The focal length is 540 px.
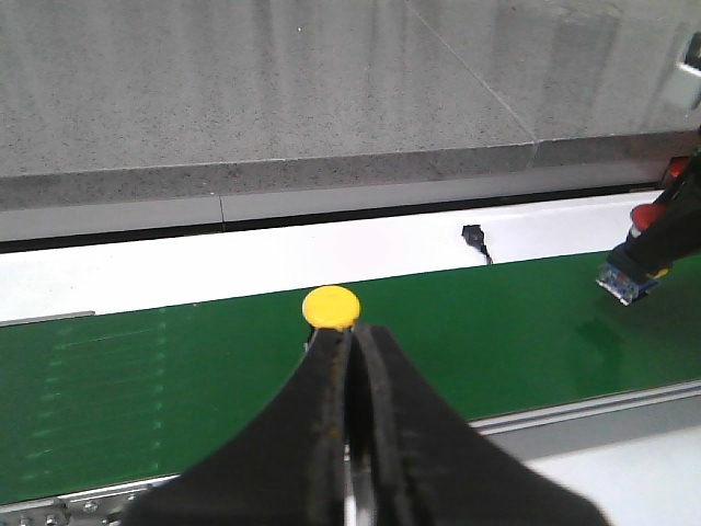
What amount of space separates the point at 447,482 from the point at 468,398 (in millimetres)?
343

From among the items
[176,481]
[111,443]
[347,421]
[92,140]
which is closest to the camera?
[176,481]

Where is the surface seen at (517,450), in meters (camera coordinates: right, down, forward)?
(0.133, 0.169, 0.432)

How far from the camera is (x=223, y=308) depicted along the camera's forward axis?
44.3cm

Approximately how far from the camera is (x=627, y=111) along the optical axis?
2.322ft

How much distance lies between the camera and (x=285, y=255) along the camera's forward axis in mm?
606

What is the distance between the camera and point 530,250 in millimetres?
631

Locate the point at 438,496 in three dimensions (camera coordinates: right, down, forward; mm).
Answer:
(10, 29, 60)

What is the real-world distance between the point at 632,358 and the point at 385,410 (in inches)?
15.81

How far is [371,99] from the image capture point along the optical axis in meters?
0.715

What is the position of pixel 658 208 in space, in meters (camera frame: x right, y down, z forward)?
(0.226, -0.022, 0.398)

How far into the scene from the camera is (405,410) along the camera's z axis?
0.268 feet

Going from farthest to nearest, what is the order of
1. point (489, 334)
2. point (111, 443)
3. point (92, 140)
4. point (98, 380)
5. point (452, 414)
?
1. point (92, 140)
2. point (489, 334)
3. point (98, 380)
4. point (111, 443)
5. point (452, 414)

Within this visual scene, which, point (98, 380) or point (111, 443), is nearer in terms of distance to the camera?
point (111, 443)

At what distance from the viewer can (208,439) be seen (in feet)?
1.162

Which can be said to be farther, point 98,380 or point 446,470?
point 98,380

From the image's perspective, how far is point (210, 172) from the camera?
1.887 ft

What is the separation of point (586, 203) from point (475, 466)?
713mm

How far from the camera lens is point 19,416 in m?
0.361

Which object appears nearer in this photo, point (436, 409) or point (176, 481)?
point (176, 481)

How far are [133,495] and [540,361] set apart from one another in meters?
0.297

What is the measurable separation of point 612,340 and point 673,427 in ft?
0.324

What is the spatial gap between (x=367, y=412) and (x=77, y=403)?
0.343 m
